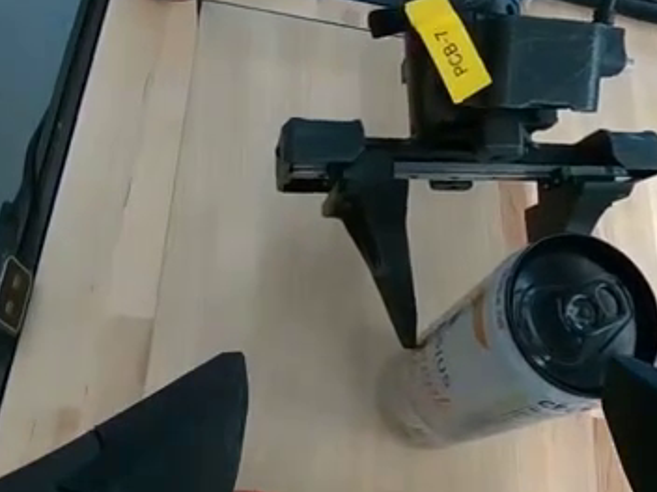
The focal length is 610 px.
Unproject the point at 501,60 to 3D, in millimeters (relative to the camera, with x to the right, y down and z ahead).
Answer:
(64, -68, 220)

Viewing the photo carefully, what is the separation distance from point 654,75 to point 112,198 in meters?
0.589

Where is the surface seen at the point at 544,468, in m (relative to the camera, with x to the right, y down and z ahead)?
(0.174, 0.180, 0.465)

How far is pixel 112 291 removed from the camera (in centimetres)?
46.6

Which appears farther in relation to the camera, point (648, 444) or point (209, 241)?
point (209, 241)

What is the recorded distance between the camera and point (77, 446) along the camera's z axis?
7.1 cm

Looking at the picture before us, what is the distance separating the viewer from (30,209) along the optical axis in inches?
18.90

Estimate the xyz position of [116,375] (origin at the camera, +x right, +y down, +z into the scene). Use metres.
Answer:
(-0.150, 0.093, 0.442)

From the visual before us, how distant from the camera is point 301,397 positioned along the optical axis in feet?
1.020

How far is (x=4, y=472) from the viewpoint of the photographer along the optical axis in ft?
1.333

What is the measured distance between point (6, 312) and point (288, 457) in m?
0.230

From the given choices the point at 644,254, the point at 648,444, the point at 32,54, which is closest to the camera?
the point at 648,444

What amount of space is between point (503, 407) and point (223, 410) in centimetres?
14.3

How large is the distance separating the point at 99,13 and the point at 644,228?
1.803ft

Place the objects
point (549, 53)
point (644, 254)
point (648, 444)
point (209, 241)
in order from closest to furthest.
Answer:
1. point (648, 444)
2. point (549, 53)
3. point (209, 241)
4. point (644, 254)

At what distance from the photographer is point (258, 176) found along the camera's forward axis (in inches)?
14.08

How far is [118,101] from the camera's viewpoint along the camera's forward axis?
53.1 centimetres

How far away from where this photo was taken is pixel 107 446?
0.232 feet

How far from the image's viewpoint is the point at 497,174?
0.284m

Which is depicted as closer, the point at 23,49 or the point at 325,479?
the point at 325,479

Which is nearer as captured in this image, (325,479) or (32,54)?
(325,479)

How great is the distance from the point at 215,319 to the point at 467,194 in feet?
0.566

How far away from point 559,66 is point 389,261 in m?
0.104
